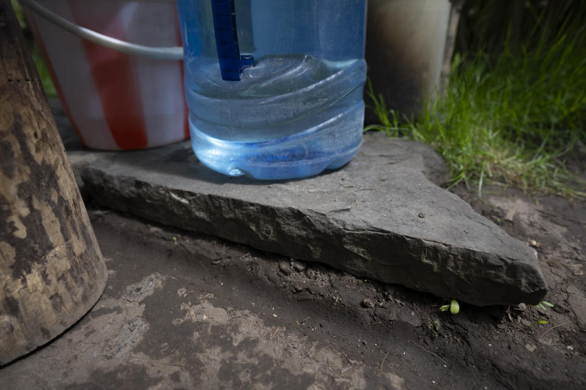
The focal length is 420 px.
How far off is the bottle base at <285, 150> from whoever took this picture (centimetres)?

58.2 centimeters

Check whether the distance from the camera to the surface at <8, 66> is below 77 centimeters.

Yes

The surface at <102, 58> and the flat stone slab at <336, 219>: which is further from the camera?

The surface at <102, 58>

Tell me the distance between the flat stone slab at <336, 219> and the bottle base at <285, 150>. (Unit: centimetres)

13.1 centimeters

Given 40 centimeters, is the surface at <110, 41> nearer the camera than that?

No

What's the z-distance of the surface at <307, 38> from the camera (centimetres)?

54.9 centimeters

